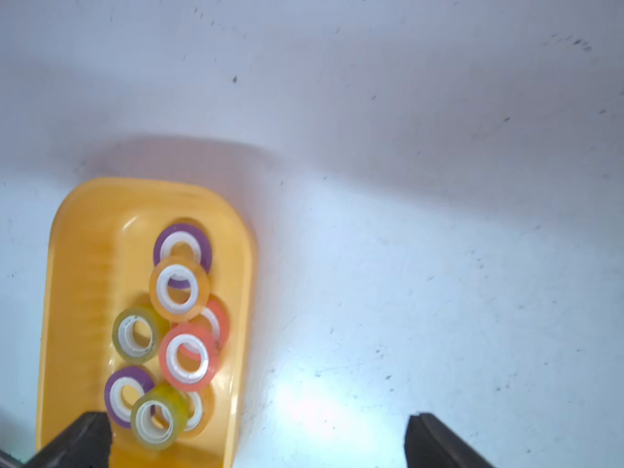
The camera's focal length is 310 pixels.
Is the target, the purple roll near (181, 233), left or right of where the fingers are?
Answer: left
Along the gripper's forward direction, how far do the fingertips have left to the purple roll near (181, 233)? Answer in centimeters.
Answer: 18.7 centimetres
